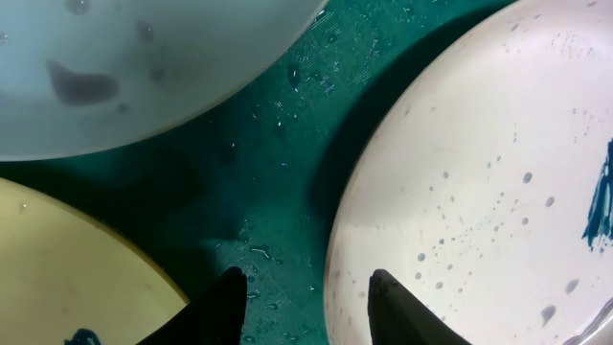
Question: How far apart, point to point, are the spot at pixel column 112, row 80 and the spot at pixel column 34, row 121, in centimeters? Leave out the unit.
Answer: 2.3

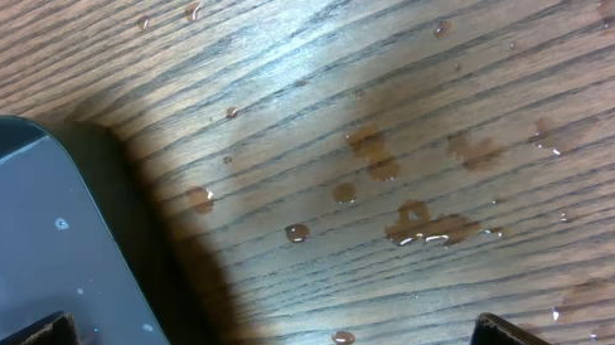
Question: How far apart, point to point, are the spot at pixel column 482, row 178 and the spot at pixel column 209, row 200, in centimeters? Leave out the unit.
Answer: 11.0

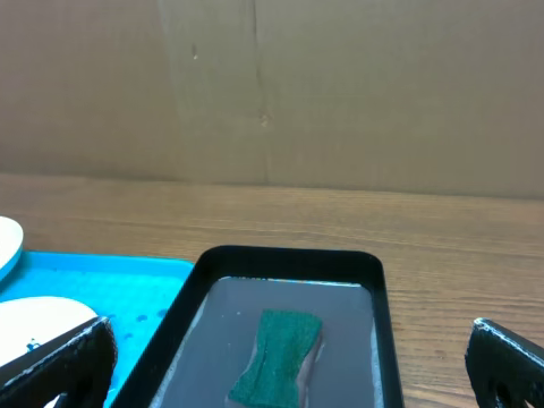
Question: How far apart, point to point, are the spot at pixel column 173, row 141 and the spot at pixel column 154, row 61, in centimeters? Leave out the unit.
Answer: 13.3

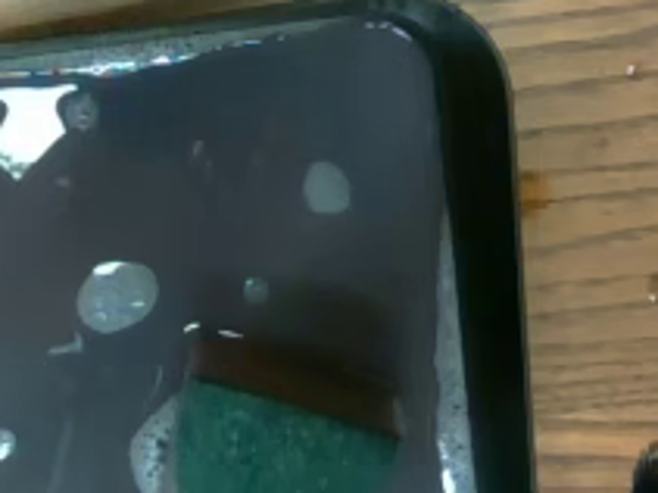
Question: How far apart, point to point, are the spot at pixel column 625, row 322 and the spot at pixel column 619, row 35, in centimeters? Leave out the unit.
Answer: 7.5

